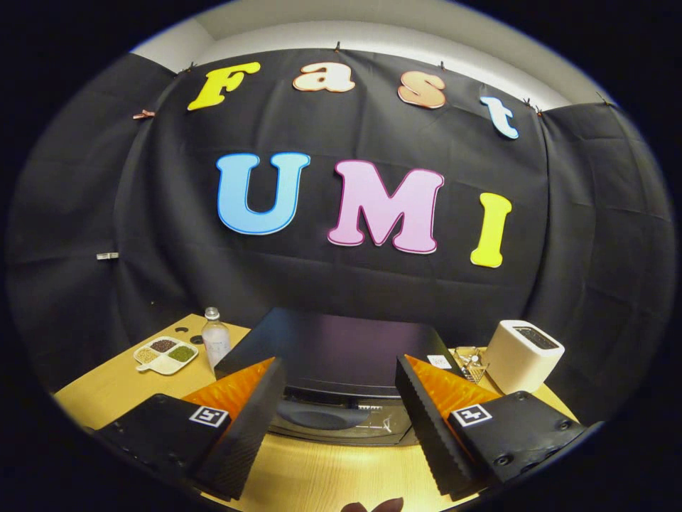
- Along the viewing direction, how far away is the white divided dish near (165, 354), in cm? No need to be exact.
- 41 cm
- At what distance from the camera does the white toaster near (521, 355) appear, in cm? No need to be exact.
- 36 cm
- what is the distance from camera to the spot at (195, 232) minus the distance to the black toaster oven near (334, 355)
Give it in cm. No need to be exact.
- 42 cm
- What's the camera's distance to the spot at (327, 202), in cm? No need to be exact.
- 70 cm
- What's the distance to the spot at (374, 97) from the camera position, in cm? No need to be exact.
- 65 cm
